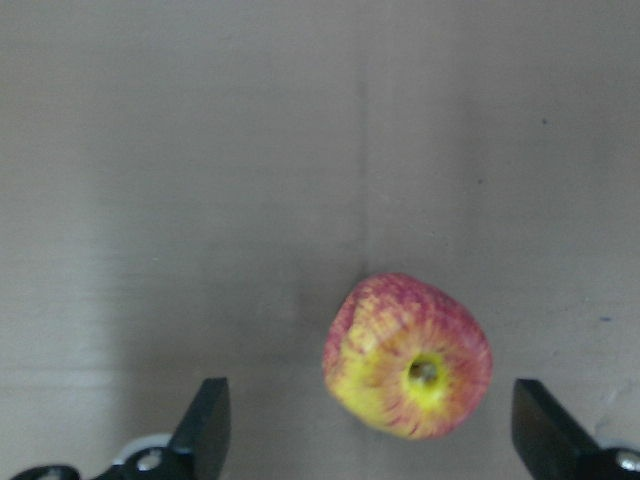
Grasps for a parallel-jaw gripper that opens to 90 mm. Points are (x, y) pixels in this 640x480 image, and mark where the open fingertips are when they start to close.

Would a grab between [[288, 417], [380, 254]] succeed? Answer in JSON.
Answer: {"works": false, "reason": "slips"}

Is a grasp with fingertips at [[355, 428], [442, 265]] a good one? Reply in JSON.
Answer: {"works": true}

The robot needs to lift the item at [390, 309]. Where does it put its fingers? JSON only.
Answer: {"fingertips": [[319, 407], [474, 287]]}

